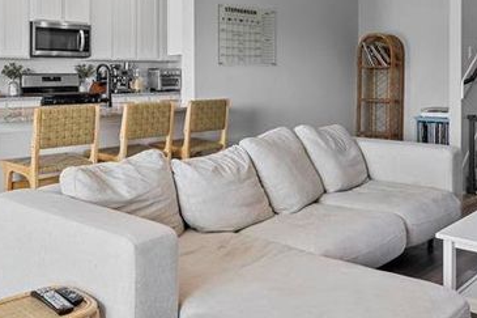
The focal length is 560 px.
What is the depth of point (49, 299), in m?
1.756
